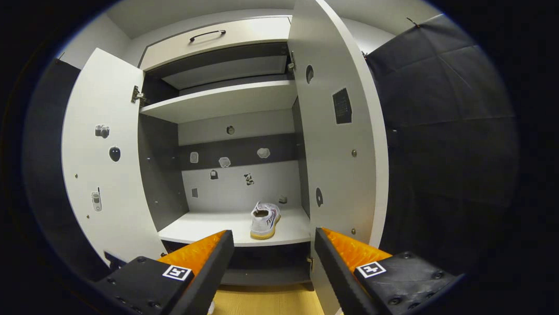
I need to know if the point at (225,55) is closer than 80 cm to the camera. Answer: yes
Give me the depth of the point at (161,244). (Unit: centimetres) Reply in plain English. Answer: It's roughly 36.3 cm from the lens.
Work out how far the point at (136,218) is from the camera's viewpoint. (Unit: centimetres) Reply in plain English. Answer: Maybe 29.4 cm.
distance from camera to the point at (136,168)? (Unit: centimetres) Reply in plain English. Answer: The depth is 34.5 cm.
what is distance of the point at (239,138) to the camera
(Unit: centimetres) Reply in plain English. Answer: Its depth is about 65.4 cm.
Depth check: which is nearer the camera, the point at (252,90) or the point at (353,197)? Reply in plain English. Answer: The point at (353,197) is closest.
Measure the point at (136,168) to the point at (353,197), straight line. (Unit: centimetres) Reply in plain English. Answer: Around 51.5 cm, point to point.
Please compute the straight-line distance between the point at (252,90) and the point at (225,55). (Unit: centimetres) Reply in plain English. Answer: roughly 18.4 cm
